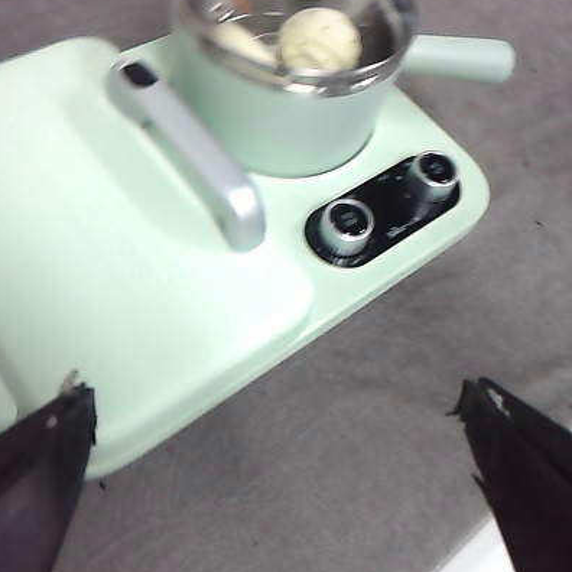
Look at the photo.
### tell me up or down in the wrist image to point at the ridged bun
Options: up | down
up

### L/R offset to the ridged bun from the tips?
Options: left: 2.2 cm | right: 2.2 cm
right: 2.2 cm

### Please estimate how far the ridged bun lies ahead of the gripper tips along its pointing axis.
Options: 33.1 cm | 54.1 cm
33.1 cm

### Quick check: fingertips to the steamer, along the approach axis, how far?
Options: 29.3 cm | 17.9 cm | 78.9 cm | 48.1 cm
29.3 cm

